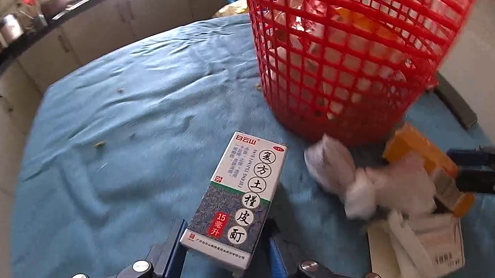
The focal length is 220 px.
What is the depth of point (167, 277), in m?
0.074
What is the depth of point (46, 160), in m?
0.187
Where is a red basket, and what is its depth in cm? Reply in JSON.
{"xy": [350, 41], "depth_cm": 7.7}
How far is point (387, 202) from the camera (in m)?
0.099
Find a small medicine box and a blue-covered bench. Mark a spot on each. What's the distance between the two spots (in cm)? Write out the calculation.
Small medicine box: at (237, 197), depth: about 10.5 cm
Blue-covered bench: at (121, 146), depth: about 18.2 cm
Gap in the image plane: about 10.8 cm
Depth gap = 18.2 - 10.5 = 7.7 cm
Straight-line distance = sqrt(gap in the image plane^2 + depth gap^2) = sqrt(10.8^2 + 7.7^2) = 13.3 cm
